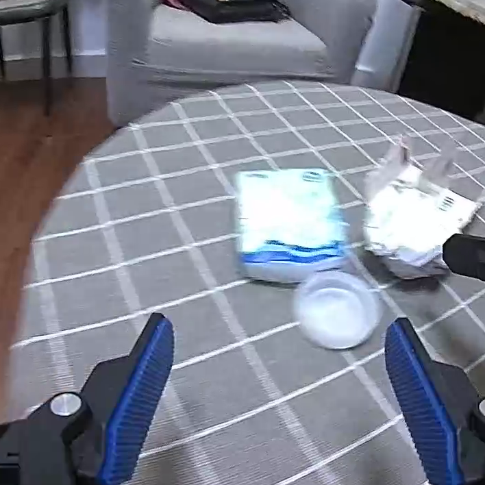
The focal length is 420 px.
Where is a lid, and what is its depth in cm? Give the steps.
Position in the image: (336, 310)
Endpoints: (305, 281), (368, 339)
Size in the image = √((368 - 305)² + (339 - 281)²) = 86 px
Real size ≈ 4.2 cm
Depth = focal length · real size / size in the image = 420 · 4.2 / 86 = 20.5 cm
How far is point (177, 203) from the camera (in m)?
0.248
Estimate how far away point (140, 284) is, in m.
0.197
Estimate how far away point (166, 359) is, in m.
0.112
